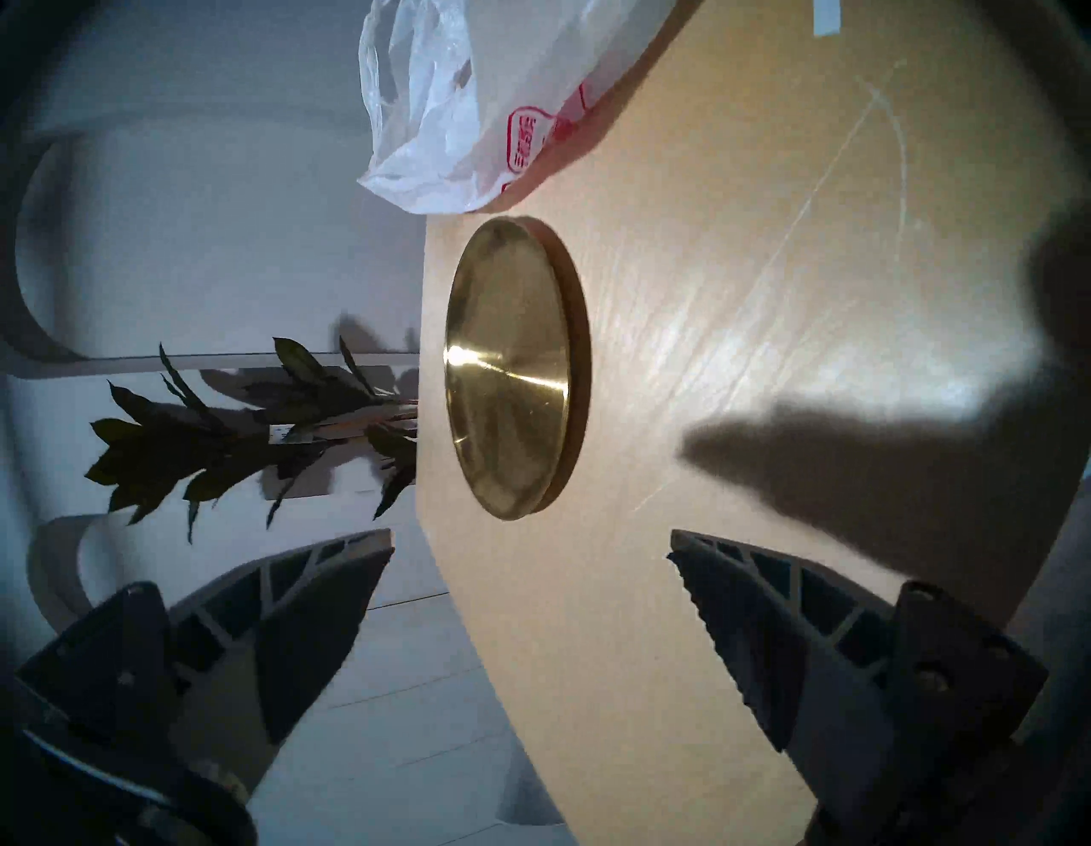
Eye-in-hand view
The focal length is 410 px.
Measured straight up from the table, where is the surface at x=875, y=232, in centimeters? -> About 0.0 centimeters.
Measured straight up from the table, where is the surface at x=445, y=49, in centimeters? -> About 2.7 centimeters.
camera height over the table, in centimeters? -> About 14.2 centimeters.
